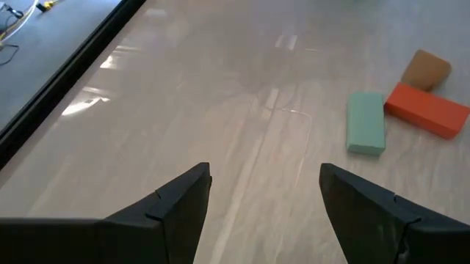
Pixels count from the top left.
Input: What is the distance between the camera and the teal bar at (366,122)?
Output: 21.5 cm or so.
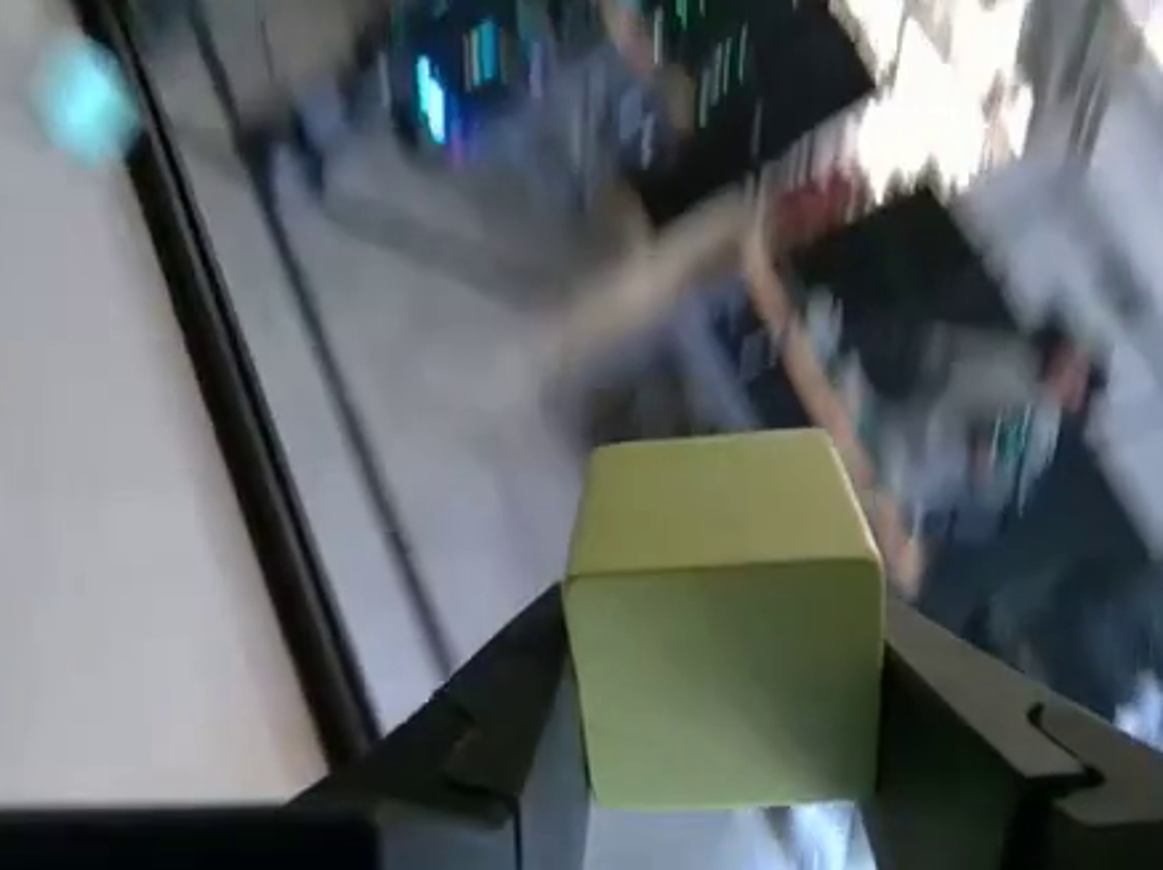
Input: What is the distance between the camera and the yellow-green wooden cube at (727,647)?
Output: 8.4 cm or so.
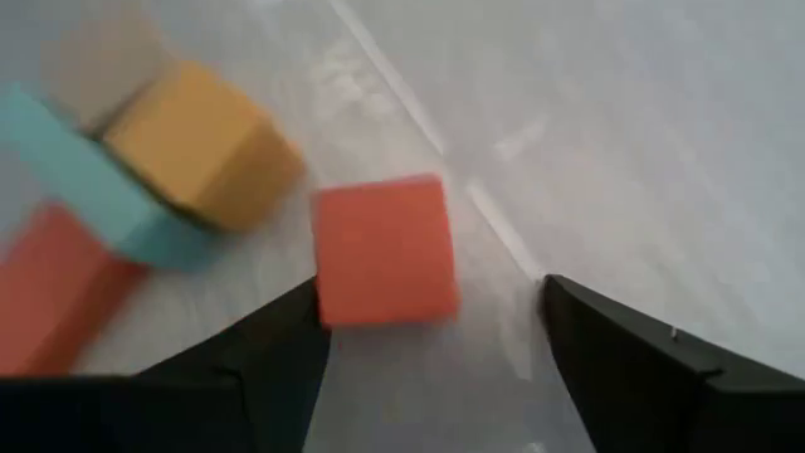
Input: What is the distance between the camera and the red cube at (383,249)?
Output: 8.7 cm or so.
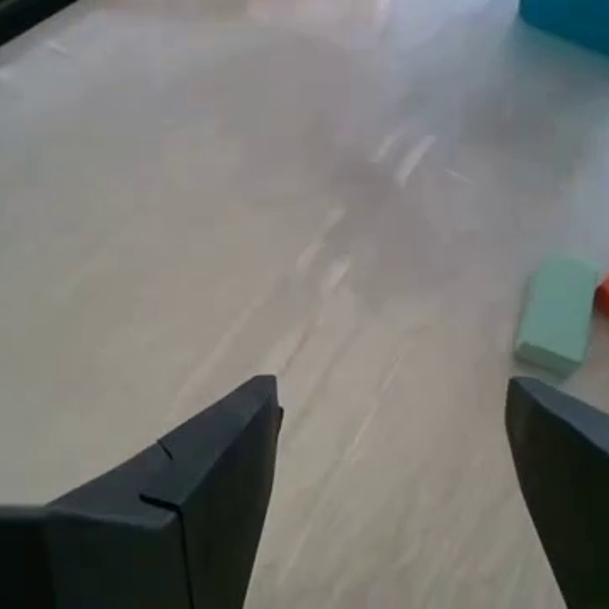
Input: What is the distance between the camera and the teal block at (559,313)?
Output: 26.1 cm or so.
